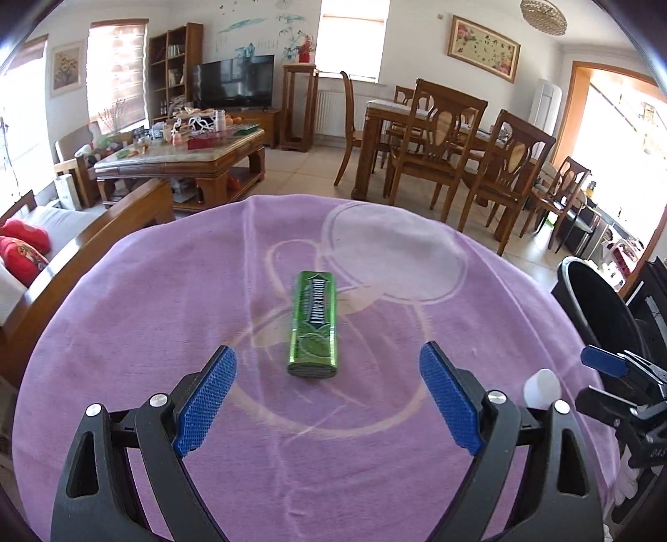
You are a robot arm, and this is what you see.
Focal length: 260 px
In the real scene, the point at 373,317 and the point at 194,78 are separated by 394.0 centimeters, point to point.
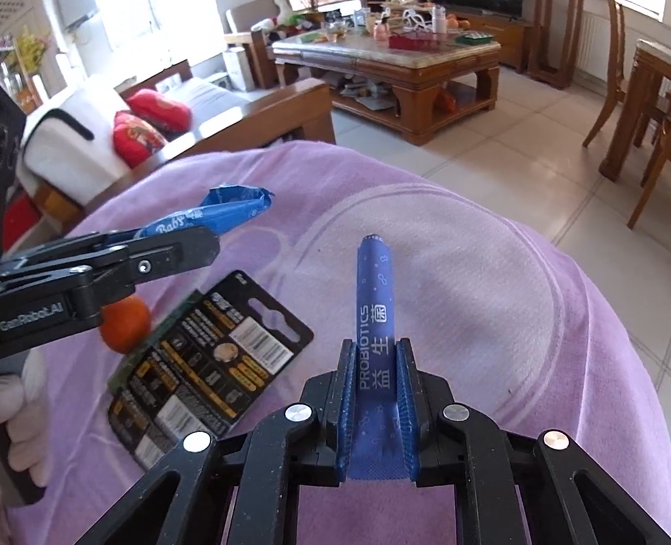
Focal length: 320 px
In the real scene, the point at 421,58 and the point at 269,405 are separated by 153.1 centimeters, point to point.
